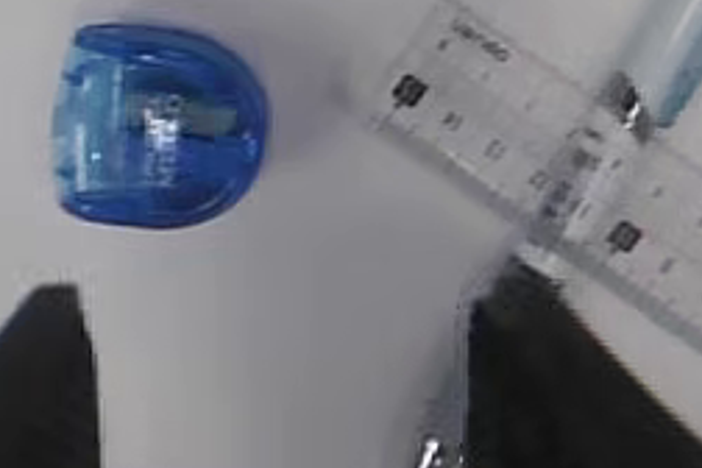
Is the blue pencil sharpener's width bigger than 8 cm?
Nope

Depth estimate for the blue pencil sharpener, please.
25.2 cm.

